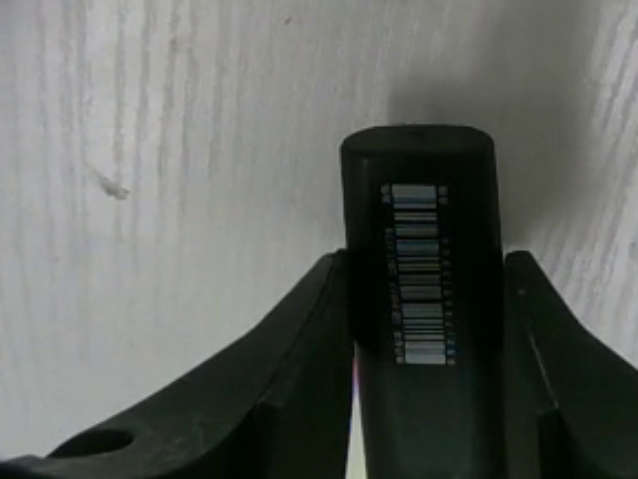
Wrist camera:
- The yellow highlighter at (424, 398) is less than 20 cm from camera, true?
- yes
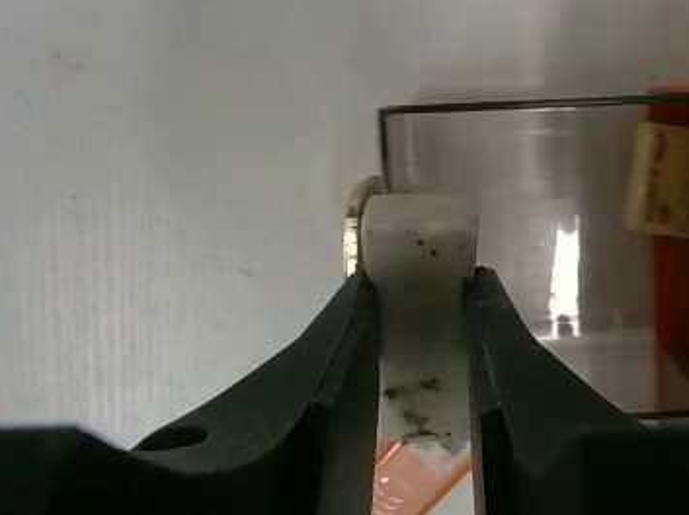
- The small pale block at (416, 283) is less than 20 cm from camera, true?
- yes
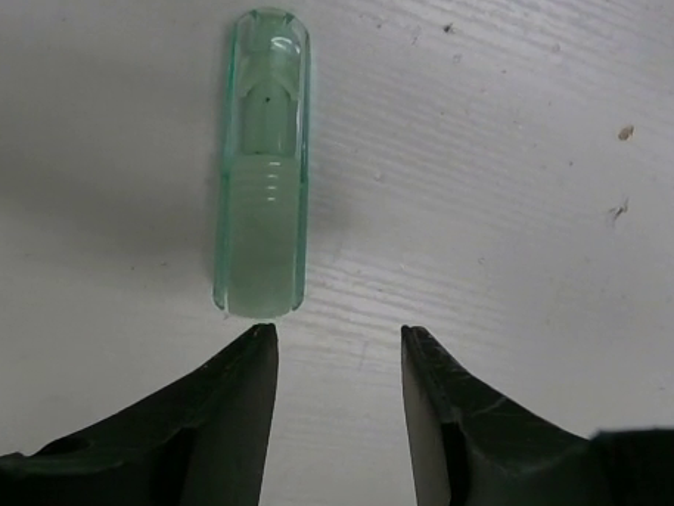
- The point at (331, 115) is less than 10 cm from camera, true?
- no
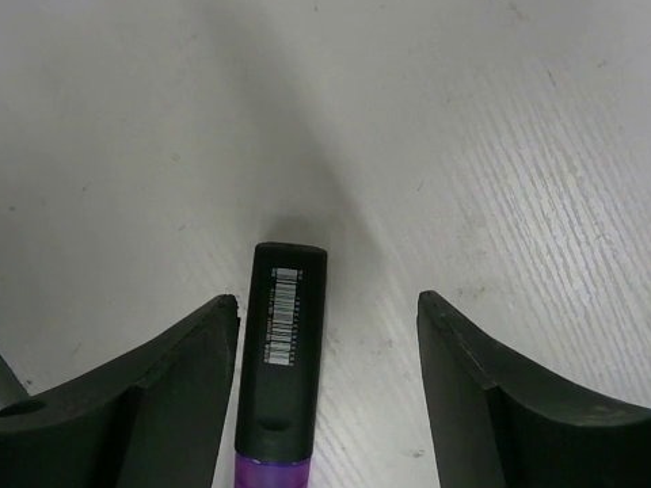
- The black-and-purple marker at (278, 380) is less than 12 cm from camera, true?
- no
